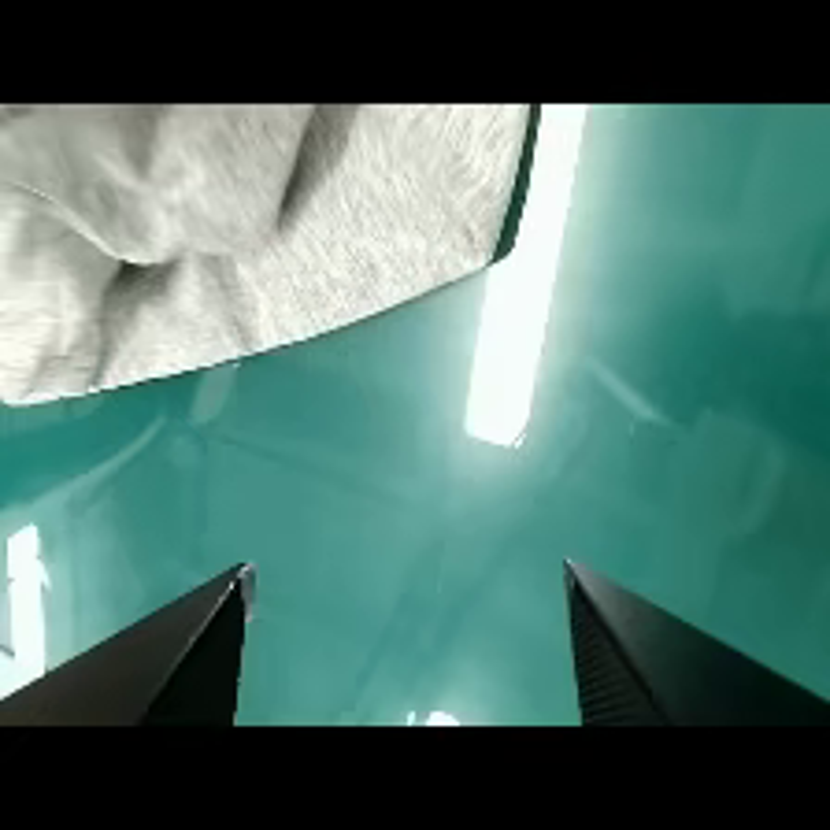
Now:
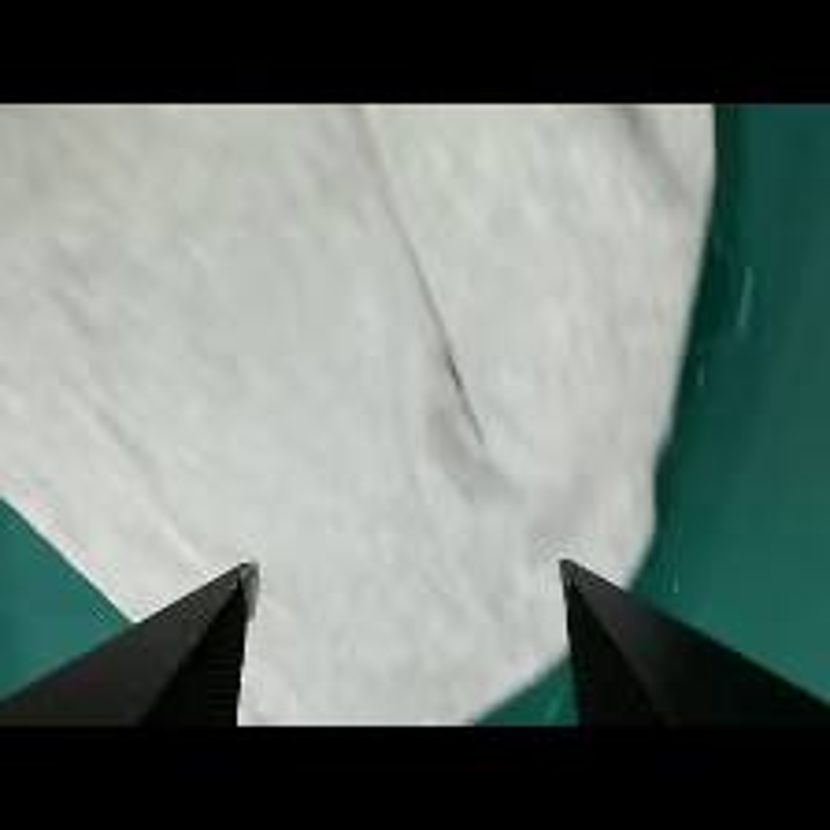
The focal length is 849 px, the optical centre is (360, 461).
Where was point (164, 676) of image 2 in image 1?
on the gripper
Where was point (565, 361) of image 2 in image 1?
out of view
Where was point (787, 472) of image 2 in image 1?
out of view
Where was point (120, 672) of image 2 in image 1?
on the gripper
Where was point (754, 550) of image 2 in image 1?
out of view
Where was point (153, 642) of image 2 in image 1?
on the gripper
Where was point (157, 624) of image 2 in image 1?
on the gripper
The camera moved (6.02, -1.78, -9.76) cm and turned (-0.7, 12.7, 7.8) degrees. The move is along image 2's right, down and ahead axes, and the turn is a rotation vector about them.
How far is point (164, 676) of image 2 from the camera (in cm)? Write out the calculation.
In image 1: it moves with the camera, so can't triangulate
Estimated depth ≈ 11.8 cm
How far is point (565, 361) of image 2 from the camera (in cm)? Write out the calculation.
In image 1: out of view, so can't triangulate
Estimated depth ≈ 27.6 cm
